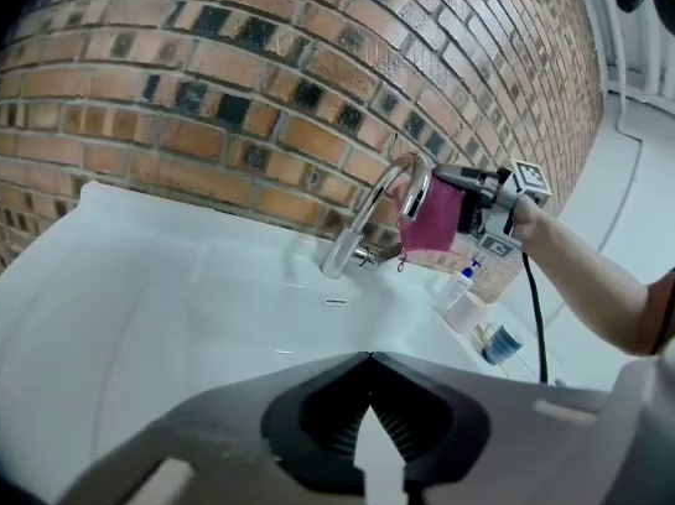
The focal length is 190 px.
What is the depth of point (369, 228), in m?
0.43
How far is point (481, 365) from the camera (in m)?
0.36
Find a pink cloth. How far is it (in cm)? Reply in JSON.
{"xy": [434, 229], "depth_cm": 30.8}
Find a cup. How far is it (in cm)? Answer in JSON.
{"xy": [502, 345], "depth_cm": 36.3}
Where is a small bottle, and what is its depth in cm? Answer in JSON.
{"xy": [458, 284], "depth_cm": 49.6}
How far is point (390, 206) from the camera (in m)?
0.41
